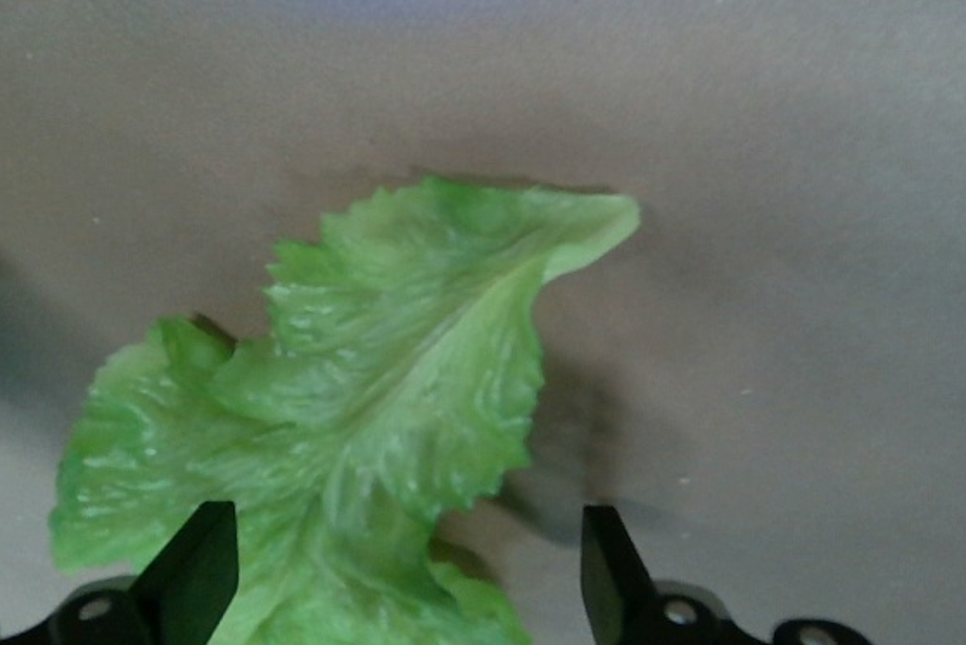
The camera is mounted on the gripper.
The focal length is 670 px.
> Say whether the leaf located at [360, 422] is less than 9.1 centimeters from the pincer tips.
Yes
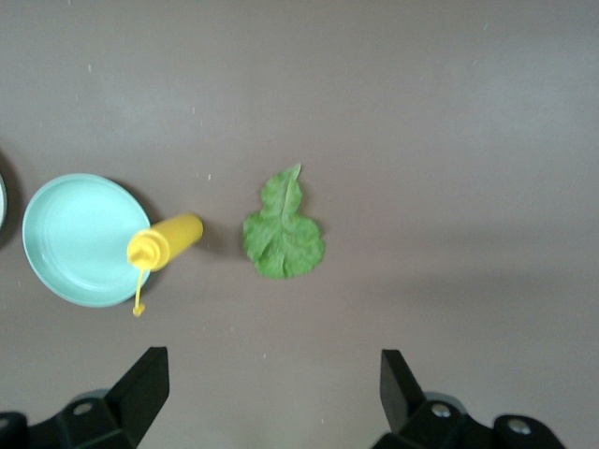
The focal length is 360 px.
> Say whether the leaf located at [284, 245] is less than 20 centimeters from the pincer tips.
No
